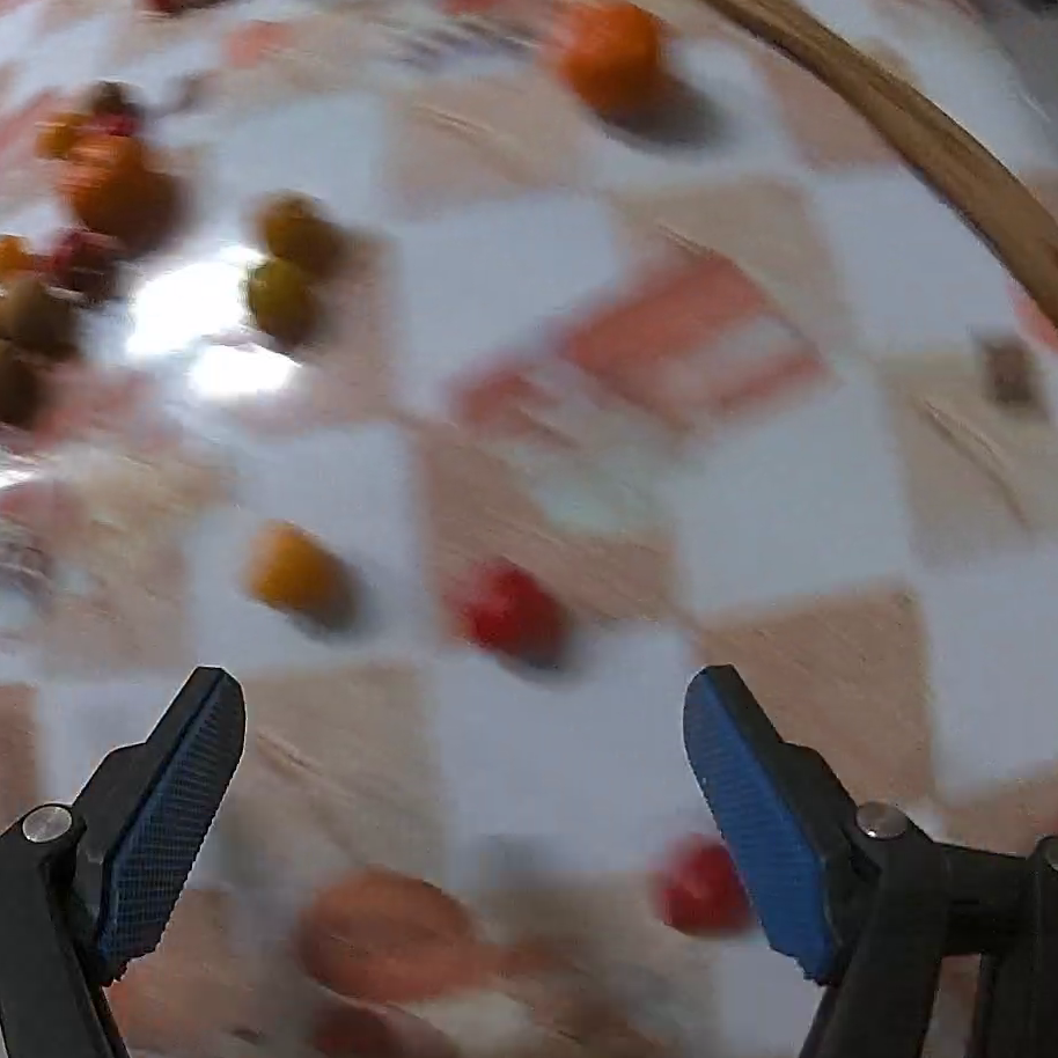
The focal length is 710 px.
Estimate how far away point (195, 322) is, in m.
0.212
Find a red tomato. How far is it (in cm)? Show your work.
Pixel: (507, 614)
Edges: (495, 656), (539, 581)
Apparent size = √((539 − 495)² + (656 − 581)²) = 87 px
Real size ≈ 2.0 cm
Distance = focal length × real size / apparent size = 710 × 2.0 / 87 = 16.3 cm
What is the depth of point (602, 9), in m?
0.178
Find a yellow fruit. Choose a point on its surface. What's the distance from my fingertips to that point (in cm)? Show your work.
Where the fingertips would meet: at (468, 689), depth ≈ 12.9 cm
Yellow fruit: at (294, 573), depth ≈ 17.2 cm
Ahead = object depth − fingertip depth = 17.2 − 12.9 = 4.3 cm
Right of the fingertips ≈ -4.2 cm
Down from the fingertips ≈ -1.7 cm
Straight-line distance = √(ahead² + right² + down²) = √(4.3² + (-4.2)² + (-1.7)²) = 6.2 cm
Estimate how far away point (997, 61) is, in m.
0.184
